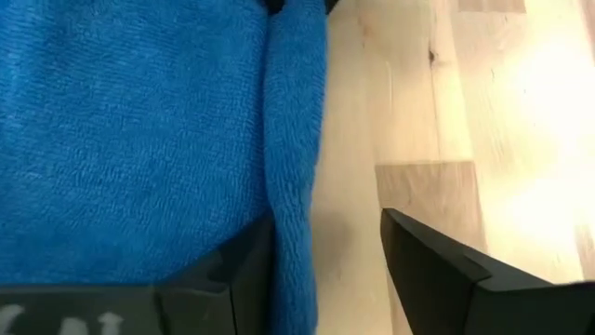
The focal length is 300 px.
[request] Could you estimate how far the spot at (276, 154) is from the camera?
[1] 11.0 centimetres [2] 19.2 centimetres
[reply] 1
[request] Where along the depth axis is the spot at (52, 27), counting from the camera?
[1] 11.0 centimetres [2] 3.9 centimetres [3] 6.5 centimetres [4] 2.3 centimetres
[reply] 1
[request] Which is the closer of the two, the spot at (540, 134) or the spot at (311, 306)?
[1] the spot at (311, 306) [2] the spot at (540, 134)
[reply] 1
